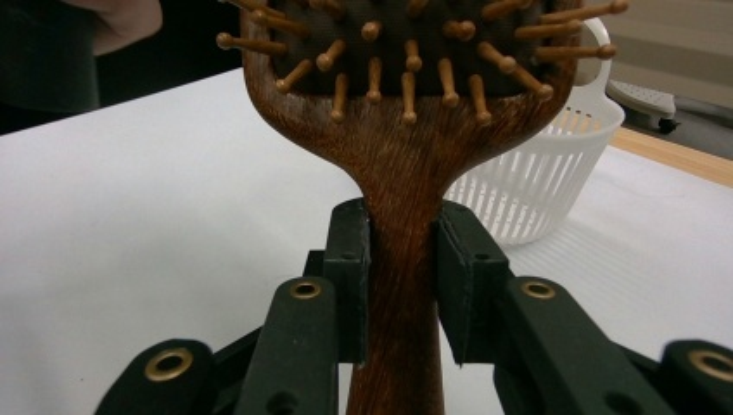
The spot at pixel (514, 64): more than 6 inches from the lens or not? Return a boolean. False
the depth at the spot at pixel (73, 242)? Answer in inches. That's 10.9 inches.
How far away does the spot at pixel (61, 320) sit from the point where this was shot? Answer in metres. I'd estimate 0.225 metres.
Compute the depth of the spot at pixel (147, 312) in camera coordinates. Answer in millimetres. Maybe 230 millimetres.
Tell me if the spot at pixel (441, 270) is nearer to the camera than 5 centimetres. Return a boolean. False
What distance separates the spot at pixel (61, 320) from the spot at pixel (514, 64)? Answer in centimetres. Looks like 27.9 centimetres.
